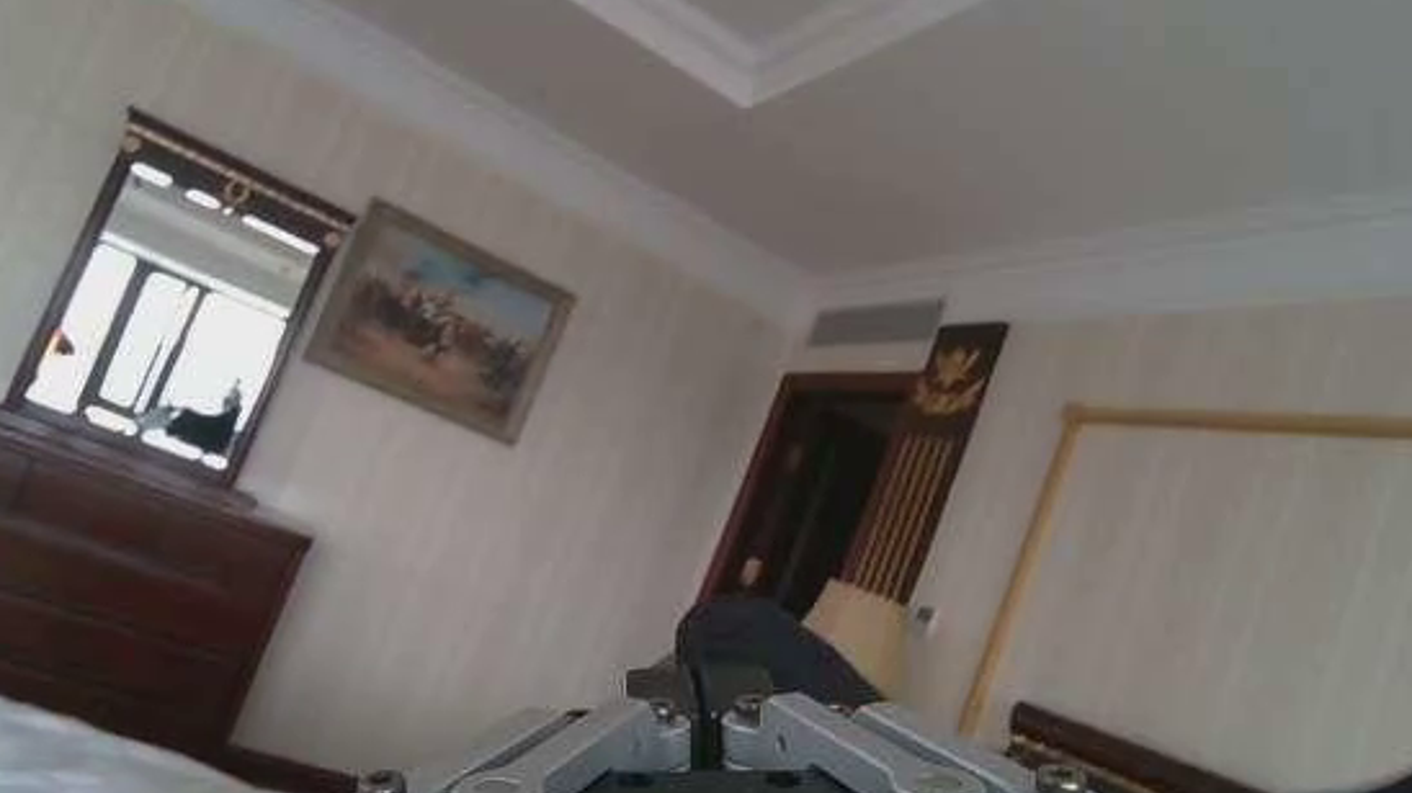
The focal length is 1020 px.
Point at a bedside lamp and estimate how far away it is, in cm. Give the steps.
Pixel: (867, 624)
Edge pixels: (821, 595), (901, 656)
Size in pixels = √((901 − 821)² + (656 − 595)²) = 101 px
Actual size ≈ 27.1 cm
Distance = focal length × actual size ÷ size in pixels = 1020 × 27.1 ÷ 101 = 273.7 cm
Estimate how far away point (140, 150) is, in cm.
310.7
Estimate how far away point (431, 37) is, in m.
3.267
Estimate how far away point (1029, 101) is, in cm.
239.0
